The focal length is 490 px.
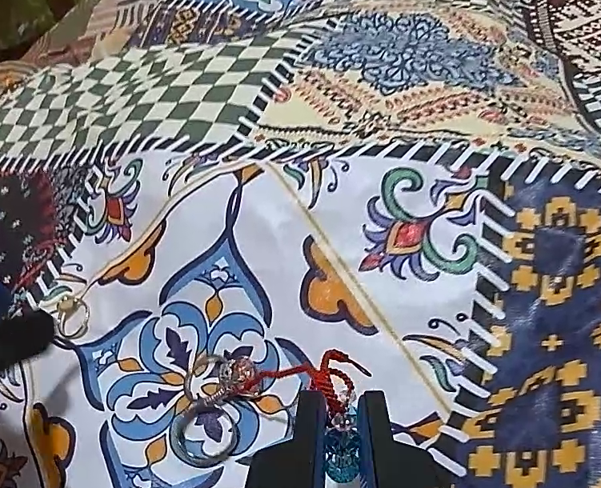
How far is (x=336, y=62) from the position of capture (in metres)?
0.262

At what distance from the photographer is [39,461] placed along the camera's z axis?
16.2 cm

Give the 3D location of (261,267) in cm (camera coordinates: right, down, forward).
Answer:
(-1.5, 0.9, 18.9)

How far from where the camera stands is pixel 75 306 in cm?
21.0

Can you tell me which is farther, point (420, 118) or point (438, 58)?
point (438, 58)

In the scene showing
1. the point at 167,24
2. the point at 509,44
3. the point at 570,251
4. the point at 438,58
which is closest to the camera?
the point at 570,251

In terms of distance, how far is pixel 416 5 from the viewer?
0.345 meters

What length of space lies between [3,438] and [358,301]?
15.9 centimetres

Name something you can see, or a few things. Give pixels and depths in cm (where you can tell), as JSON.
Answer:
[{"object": "silver rings", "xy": [207, 436]}, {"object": "red cord bracelet", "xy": [326, 370]}, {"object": "teal bead", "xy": [342, 454], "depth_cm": 12.0}, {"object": "patchwork bedspread", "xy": [586, 317], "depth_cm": 14.0}]

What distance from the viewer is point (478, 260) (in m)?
0.168

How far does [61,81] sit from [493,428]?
0.369 m

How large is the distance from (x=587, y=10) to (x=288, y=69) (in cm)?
37.5

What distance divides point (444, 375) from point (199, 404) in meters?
0.088

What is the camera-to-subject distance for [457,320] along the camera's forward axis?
6.39 inches

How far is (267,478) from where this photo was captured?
8.6cm

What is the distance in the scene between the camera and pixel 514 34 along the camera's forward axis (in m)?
0.339

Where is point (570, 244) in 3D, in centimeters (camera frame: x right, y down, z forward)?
(9.6, -0.1, 15.8)

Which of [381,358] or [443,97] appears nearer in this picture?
[381,358]
